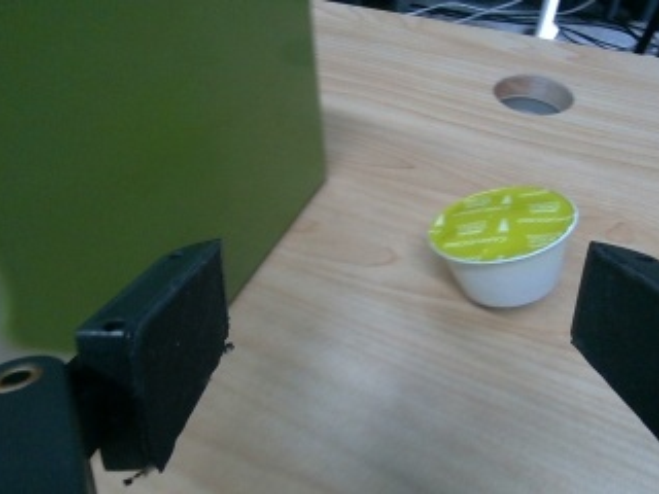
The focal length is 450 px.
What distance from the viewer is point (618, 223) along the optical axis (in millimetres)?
203

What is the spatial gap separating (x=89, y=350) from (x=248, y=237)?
4.86 inches

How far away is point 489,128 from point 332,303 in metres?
0.15

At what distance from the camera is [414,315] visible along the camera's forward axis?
0.588 feet

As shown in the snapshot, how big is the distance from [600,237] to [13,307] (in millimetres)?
218

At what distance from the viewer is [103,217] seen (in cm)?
12.0

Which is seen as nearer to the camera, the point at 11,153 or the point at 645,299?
the point at 645,299

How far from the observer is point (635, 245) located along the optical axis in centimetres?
19.4

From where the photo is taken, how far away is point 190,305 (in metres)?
0.08

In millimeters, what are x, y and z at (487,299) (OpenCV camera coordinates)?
(60, 20, 166)

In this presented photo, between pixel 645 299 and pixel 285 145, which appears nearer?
pixel 645 299

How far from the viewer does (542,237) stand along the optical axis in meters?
0.15

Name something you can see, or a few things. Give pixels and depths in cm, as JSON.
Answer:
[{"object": "green-lidded capsule", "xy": [505, 243], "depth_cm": 15.1}]

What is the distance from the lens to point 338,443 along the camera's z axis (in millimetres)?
149

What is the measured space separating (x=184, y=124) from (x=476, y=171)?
158 millimetres

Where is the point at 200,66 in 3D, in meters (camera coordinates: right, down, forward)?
(-0.038, -0.053, 0.134)

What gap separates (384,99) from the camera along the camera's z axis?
291mm

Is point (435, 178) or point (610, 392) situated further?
point (435, 178)
